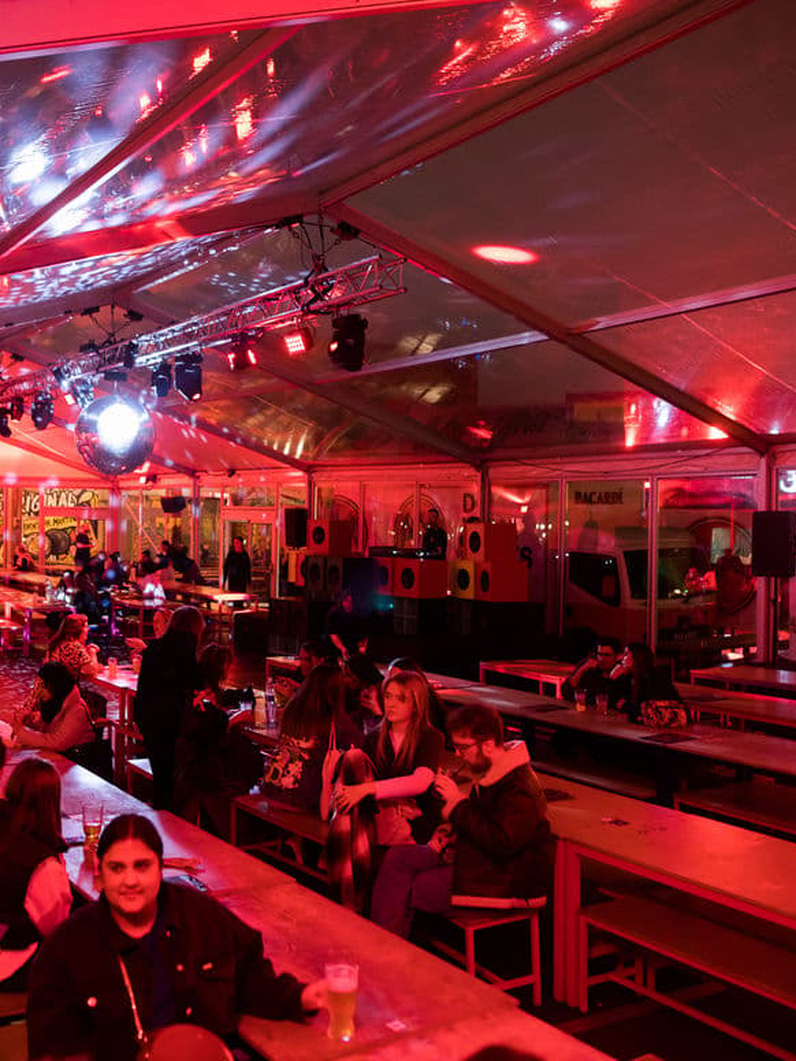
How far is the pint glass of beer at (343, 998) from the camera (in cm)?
231.8
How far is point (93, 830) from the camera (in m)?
3.675
